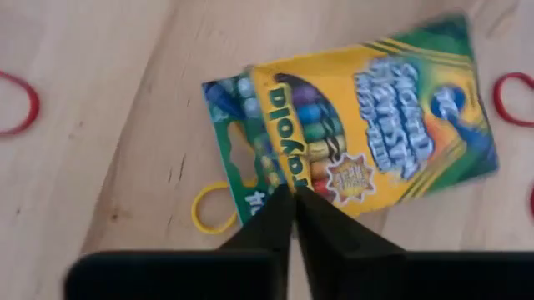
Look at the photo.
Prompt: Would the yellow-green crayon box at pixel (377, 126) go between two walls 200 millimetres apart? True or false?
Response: True.

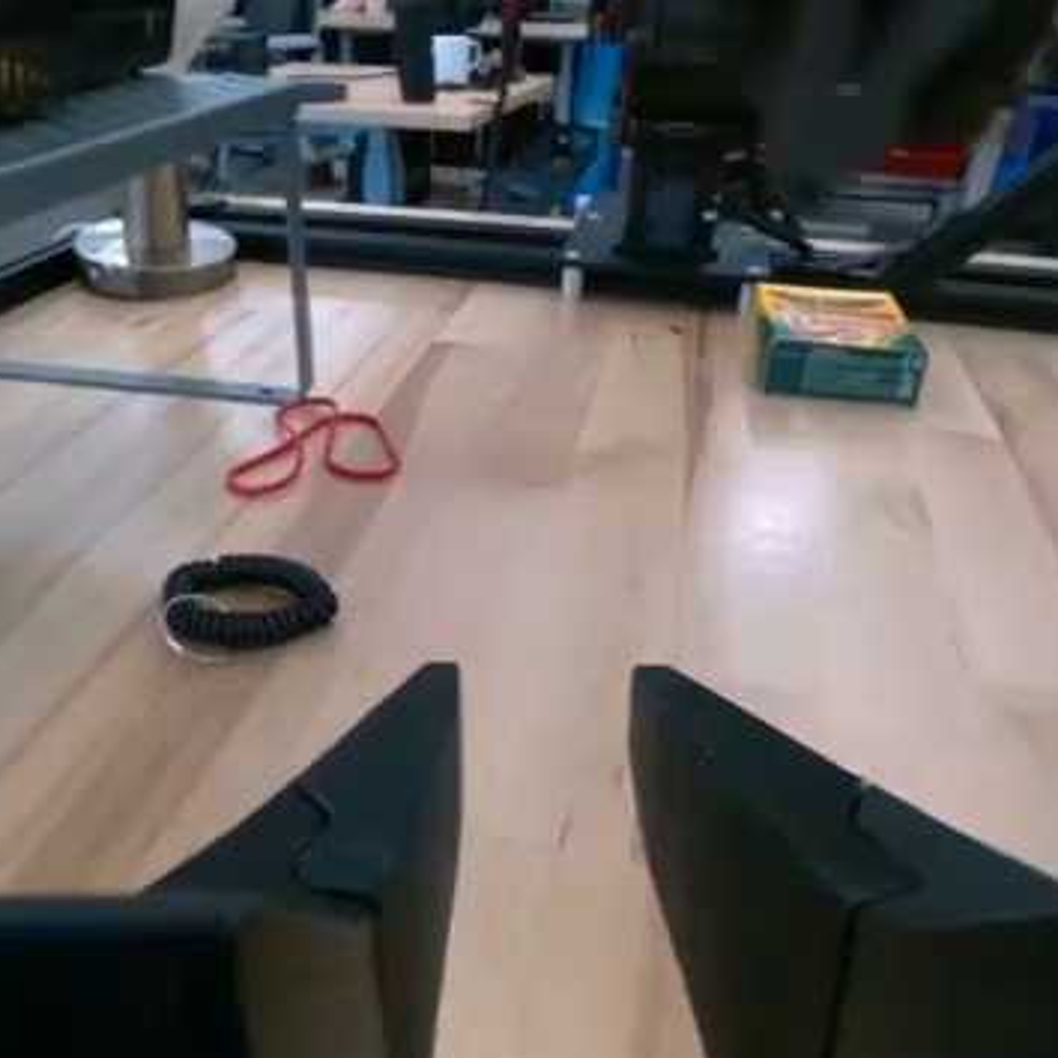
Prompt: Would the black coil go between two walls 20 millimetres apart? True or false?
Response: False.

